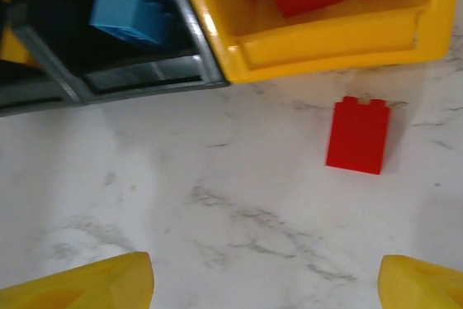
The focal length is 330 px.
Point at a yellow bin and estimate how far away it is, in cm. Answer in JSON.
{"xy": [402, 25], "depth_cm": 15.6}
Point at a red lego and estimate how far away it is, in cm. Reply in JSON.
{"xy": [360, 126], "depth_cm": 18.4}
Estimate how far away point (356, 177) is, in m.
0.199
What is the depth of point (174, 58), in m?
0.198
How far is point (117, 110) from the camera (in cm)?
26.9
